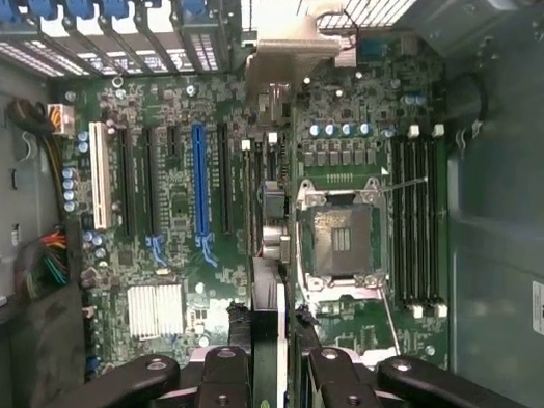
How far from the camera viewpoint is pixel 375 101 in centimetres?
34.3

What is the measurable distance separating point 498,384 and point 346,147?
0.202 meters

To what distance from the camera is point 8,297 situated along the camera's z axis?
0.856ft

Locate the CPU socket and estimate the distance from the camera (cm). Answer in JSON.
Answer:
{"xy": [342, 237], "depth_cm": 34.7}

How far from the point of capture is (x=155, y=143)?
1.096 feet

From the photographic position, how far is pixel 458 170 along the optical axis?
33.6 centimetres

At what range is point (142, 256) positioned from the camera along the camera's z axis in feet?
1.114

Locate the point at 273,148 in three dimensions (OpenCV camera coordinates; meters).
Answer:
(0.001, -0.045, 0.334)

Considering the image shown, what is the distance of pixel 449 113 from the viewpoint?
0.340m

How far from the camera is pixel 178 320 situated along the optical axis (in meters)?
0.341

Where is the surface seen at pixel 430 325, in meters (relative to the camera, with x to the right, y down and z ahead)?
(0.135, 0.104, 0.358)

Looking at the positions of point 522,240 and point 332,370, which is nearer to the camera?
point 332,370

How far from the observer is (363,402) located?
0.084 metres

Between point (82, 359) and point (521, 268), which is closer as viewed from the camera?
point (521, 268)

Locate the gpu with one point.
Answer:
[269, 233]

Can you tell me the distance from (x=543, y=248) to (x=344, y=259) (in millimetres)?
147

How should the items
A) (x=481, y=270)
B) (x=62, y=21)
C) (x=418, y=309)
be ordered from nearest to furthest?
(x=62, y=21) → (x=481, y=270) → (x=418, y=309)

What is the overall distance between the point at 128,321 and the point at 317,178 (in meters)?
0.200

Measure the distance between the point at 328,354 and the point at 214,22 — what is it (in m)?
0.190
